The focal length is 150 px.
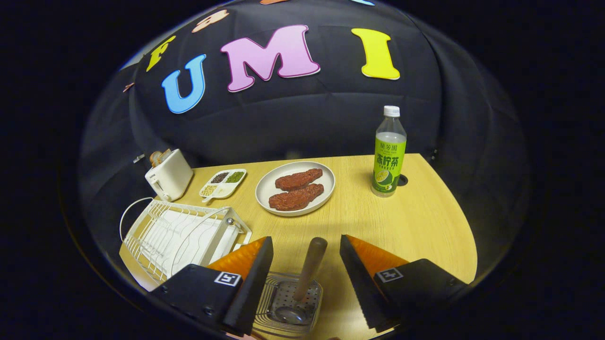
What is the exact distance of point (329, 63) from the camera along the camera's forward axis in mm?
379

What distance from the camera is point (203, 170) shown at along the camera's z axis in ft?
2.05

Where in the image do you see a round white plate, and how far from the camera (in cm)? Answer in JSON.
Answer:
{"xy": [268, 188], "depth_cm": 39.2}

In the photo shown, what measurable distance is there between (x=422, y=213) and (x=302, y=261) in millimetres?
244

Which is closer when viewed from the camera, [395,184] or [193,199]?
[395,184]

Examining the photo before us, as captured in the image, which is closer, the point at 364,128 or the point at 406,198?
the point at 406,198

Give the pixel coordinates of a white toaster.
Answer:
(169, 179)

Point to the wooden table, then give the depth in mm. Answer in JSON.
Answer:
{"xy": [416, 222], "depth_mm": 219}

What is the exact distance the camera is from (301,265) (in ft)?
0.69

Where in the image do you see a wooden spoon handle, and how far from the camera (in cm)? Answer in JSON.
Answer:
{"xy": [309, 267], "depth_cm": 10.4}

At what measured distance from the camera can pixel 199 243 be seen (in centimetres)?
26.2

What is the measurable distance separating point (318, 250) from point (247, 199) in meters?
0.33

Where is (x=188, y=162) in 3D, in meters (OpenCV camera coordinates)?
(-0.651, -0.089, 0.670)

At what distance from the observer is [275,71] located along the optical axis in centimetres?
40.3

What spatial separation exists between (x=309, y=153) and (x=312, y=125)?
0.410ft

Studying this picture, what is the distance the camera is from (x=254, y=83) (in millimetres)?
428

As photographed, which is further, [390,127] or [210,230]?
[210,230]

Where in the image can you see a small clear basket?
[290, 302]

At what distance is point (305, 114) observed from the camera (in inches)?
19.46

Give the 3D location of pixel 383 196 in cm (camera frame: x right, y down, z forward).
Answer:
(16.1, 4.9, 29.3)

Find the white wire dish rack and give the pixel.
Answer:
(182, 236)

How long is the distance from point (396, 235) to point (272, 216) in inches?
9.92

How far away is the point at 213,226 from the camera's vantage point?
0.998ft
